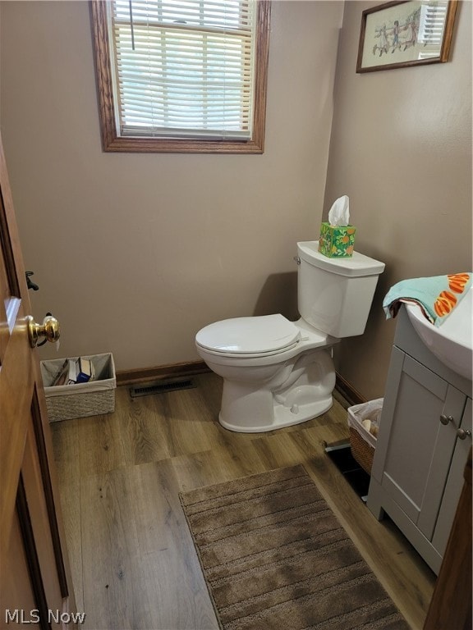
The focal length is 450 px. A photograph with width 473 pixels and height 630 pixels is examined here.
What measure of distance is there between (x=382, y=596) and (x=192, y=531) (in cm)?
68

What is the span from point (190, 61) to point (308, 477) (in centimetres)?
195

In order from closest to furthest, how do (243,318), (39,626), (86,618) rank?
(39,626)
(86,618)
(243,318)

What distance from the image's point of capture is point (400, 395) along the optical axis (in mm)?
1515

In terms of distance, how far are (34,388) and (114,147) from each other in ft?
4.93

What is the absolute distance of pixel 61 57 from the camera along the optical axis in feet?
6.19

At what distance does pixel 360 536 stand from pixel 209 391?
3.71 ft

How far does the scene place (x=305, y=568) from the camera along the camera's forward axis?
1522mm

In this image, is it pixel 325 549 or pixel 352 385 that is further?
pixel 352 385

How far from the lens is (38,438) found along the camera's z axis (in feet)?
3.02

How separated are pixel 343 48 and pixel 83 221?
152 cm

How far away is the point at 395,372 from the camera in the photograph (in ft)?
4.99

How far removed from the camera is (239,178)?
2330 millimetres

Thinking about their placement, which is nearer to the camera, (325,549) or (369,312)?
(325,549)

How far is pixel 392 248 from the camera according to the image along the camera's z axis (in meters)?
1.99

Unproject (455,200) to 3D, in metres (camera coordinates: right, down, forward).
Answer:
(0.80, -0.42, 1.62)

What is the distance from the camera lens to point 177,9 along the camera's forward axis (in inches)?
77.7

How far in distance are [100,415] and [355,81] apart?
207cm

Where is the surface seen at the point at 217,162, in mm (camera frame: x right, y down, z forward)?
(-98, -773, 2266)

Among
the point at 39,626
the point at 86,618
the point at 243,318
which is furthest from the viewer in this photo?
the point at 243,318

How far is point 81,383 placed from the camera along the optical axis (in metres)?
2.19

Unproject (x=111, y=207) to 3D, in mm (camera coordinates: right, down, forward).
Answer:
(-612, -524, 2182)

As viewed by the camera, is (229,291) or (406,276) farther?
(229,291)
